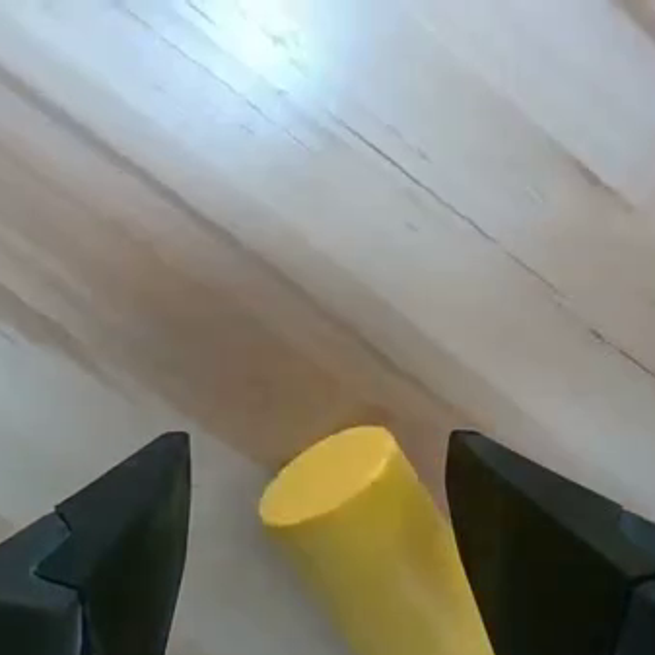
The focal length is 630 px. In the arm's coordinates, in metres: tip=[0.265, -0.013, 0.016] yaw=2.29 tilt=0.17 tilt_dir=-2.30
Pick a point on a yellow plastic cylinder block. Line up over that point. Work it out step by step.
Yellow plastic cylinder block: at (374, 541)
Going straight down, the gripper lands at: (308, 418)
Gap right in the image ≈ 0.009 m
Gap up in the image ≈ -0.014 m
Image right, in the arm's axes = (cos(yaw), sin(yaw)) = (cos(2.29), sin(2.29)) = (-0.659, 0.752)
Image up, in the arm's axes = (-sin(yaw), cos(yaw)) = (-0.752, -0.659)
Move = gap right × image right + gap up × image up = 0.009 × (-0.659, 0.752) + (-0.014) × (-0.752, -0.659) = (0.005, 0.016) m
New position = tip + move = (0.265, -0.013) + (0.005, 0.016) = (0.270, 0.003) m
Distance to move = √(0.005² + 0.016²) = 0.017 m
Lined up before moving (within 0.02 m)? 0.017 < 0.02, so yes
